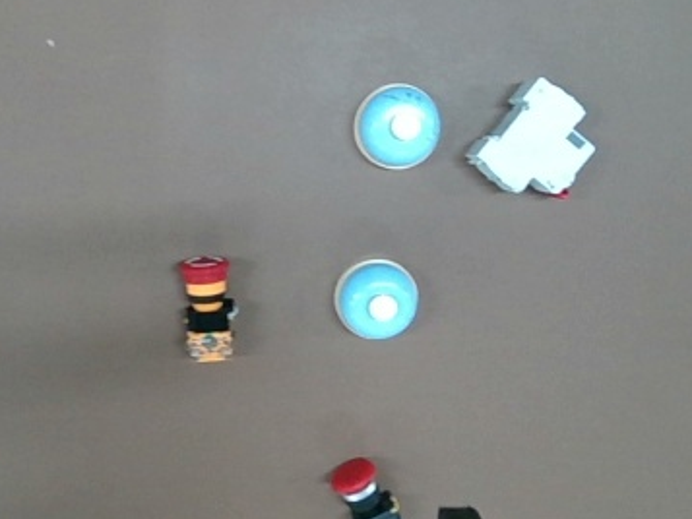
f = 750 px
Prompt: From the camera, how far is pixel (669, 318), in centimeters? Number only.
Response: 63.5

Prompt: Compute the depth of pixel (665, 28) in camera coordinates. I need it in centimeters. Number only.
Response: 59.7

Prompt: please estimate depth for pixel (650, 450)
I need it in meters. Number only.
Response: 0.651

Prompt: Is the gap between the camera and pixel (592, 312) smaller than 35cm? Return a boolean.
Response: false

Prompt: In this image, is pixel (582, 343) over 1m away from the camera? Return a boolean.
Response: false

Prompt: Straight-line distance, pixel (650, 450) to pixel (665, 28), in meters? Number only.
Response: 0.340

